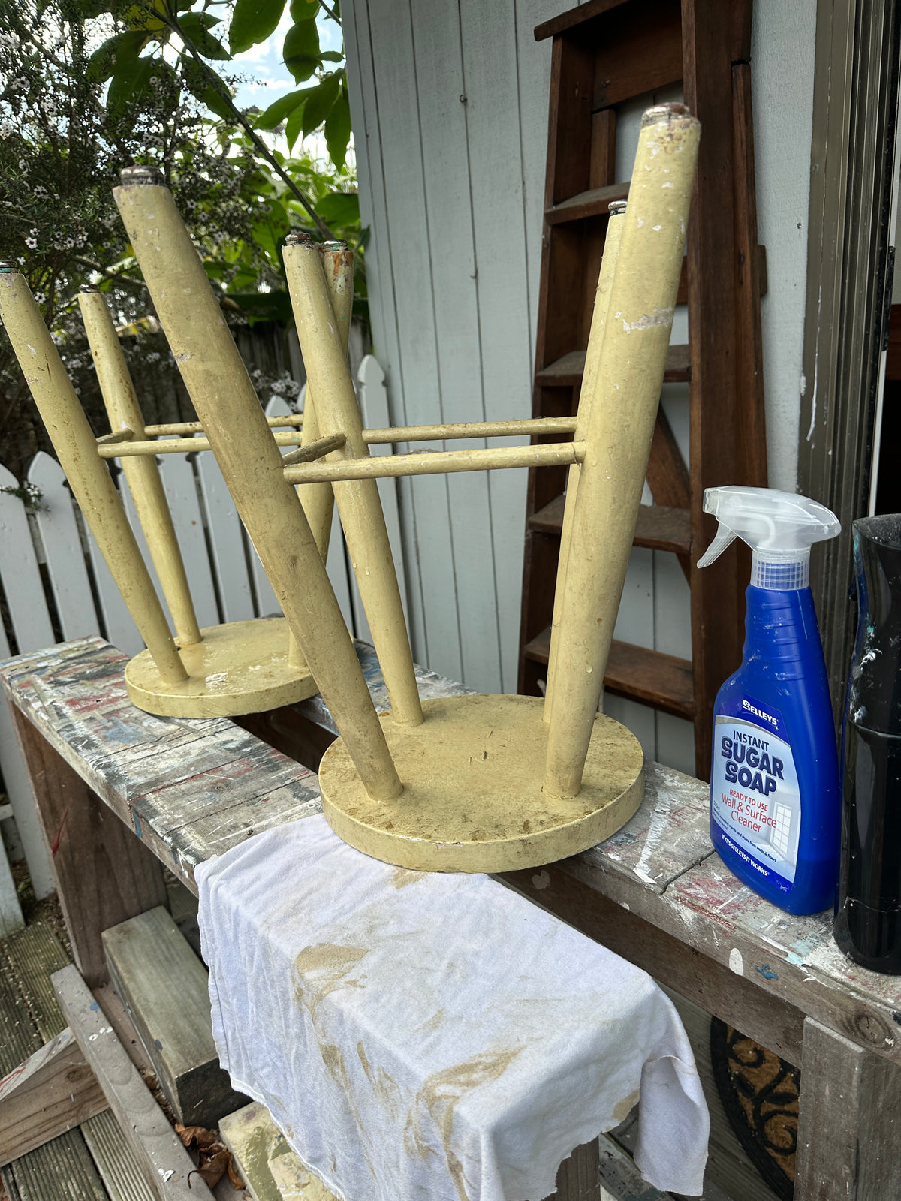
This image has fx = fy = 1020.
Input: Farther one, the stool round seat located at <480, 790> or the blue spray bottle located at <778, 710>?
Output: My answer is the stool round seat.
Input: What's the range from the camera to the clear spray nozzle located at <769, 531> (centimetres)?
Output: I'd say 67.6 centimetres.
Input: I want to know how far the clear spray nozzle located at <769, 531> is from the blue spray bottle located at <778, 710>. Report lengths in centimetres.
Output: Just about 11.9 centimetres.
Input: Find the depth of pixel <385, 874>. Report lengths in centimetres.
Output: Depth: 82.9 centimetres.
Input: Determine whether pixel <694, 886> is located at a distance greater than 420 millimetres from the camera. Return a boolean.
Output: True
